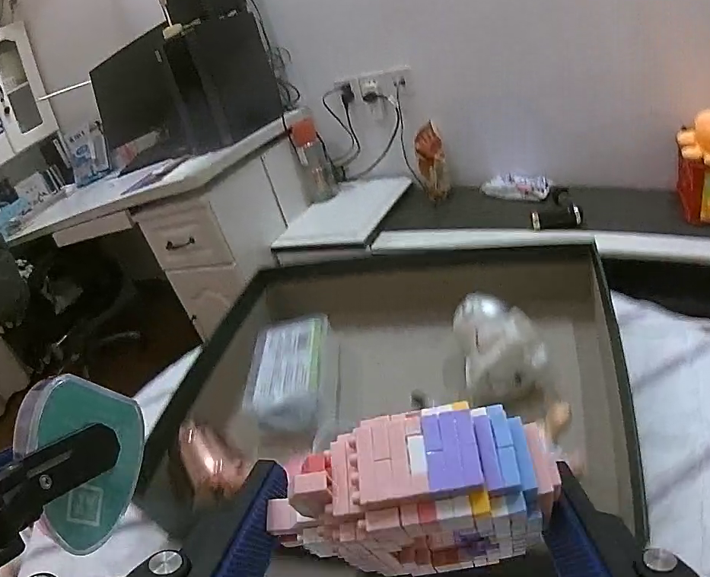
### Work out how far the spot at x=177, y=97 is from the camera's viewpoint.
118.6cm

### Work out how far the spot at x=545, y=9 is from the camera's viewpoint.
99.8cm

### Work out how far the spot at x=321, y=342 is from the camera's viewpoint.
33.2cm

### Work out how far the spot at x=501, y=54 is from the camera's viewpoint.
112.1cm

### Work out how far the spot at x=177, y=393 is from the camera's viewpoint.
29.9cm

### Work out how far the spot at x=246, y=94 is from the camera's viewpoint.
126.4cm

